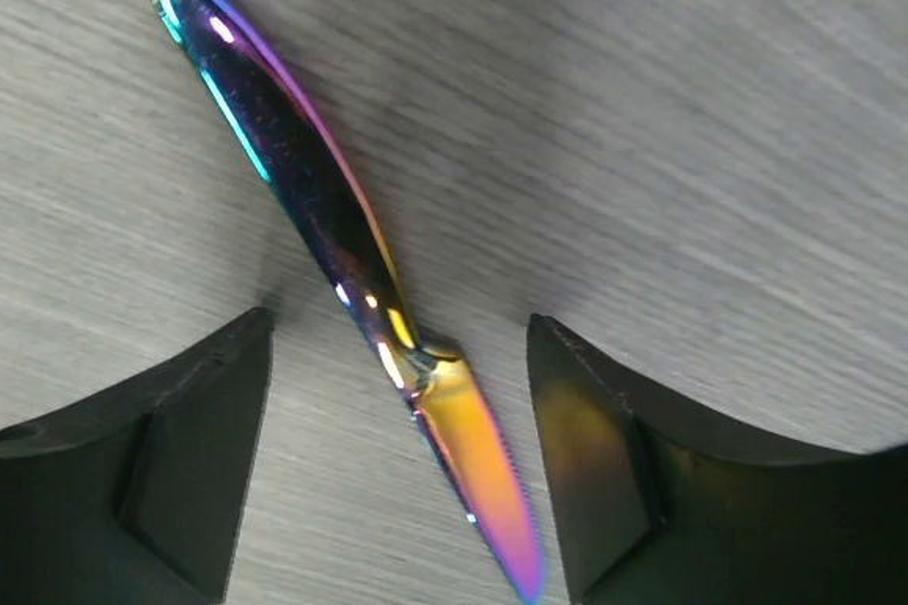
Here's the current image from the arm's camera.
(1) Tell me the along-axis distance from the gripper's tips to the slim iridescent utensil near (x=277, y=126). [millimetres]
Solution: Around 14 mm forward.
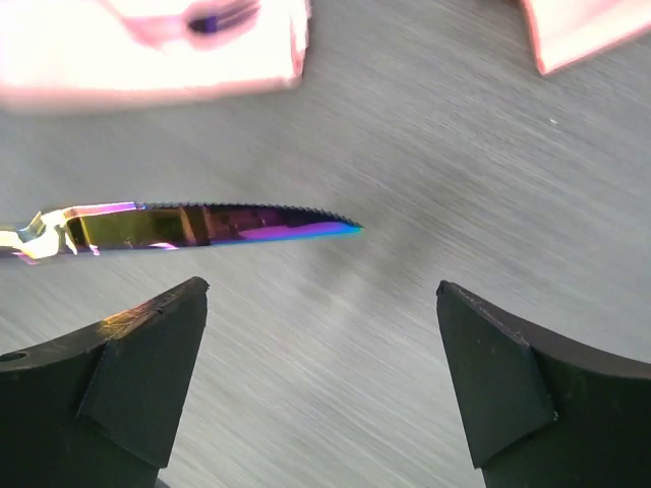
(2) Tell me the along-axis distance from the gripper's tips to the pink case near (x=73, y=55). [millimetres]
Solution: Around 234 mm forward.
